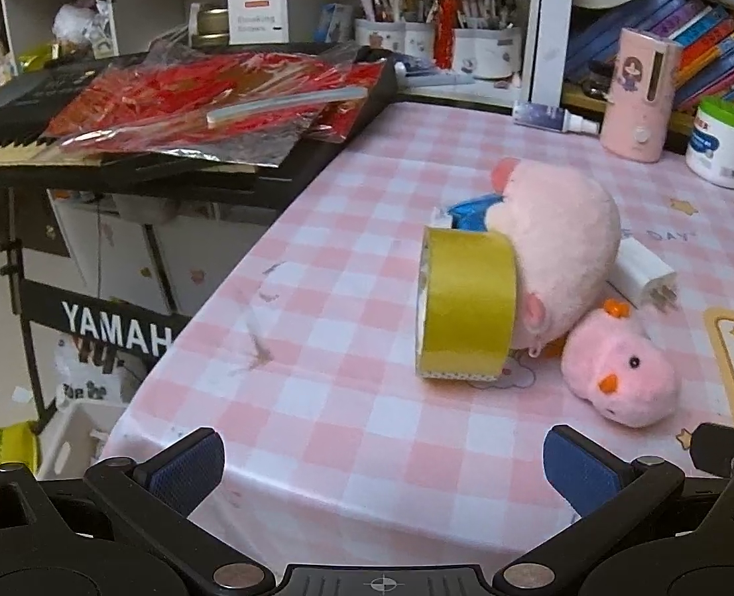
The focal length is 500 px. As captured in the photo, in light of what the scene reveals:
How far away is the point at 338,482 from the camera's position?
0.782 ft

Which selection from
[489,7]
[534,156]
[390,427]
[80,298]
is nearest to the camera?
[390,427]

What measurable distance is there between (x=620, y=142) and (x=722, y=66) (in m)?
0.28

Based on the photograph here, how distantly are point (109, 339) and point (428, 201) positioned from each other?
81.7 cm

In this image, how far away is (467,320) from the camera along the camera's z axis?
0.766ft

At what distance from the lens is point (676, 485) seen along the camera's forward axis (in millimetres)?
78

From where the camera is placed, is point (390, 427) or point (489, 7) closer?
point (390, 427)

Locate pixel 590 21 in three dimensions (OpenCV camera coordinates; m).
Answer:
(0.337, -0.427, 0.618)

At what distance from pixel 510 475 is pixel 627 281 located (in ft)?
0.62

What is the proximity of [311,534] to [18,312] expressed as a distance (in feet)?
3.79

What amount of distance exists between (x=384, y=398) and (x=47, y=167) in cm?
58.6

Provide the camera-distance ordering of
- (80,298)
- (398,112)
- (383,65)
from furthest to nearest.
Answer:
(80,298)
(398,112)
(383,65)

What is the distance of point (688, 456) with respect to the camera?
0.775 ft

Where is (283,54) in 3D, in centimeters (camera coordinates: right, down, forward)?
(-12.5, -35.9, 66.1)

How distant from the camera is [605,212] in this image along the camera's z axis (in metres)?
0.25

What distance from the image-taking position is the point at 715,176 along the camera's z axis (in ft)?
1.69

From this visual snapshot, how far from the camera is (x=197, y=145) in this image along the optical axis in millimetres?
439

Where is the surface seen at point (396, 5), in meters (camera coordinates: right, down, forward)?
(0.048, -0.533, 0.790)

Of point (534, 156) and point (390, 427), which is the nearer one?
point (390, 427)

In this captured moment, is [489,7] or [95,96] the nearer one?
[95,96]

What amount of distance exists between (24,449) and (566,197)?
1363mm

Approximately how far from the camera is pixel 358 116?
0.56 m

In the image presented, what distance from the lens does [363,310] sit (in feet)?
1.11
